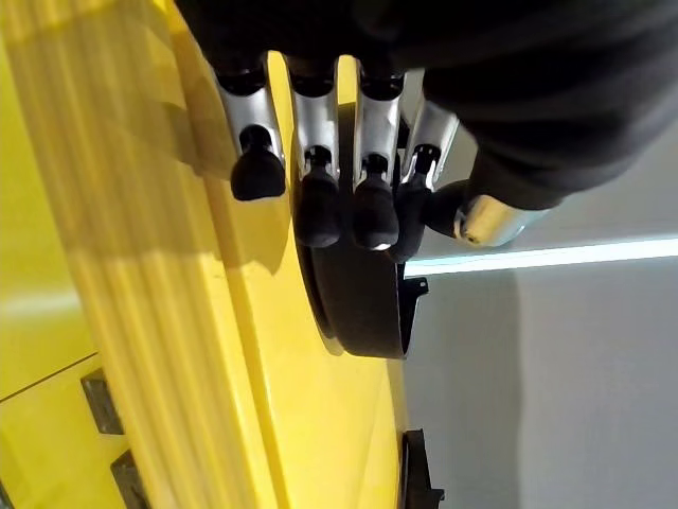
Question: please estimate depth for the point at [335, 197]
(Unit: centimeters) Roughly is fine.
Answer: 11 centimeters

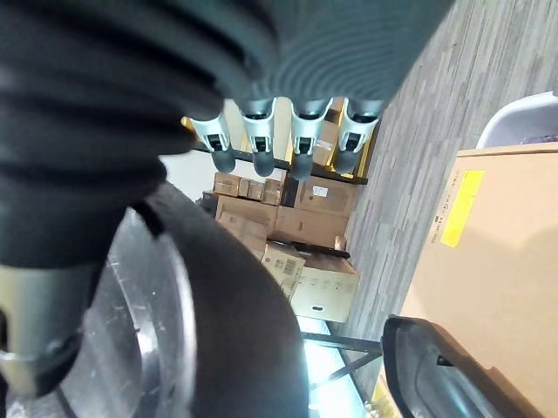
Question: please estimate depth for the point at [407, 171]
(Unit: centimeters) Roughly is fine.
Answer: 141 centimeters

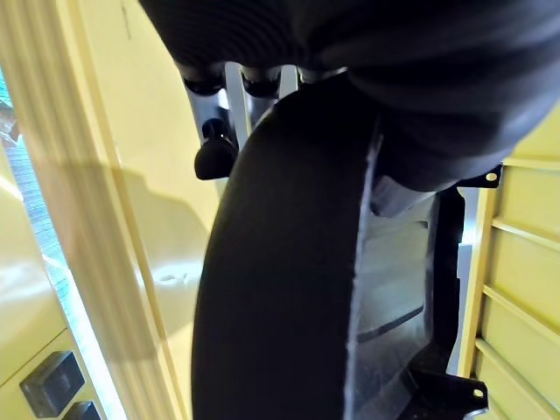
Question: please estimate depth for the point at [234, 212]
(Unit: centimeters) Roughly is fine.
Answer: 7 centimeters

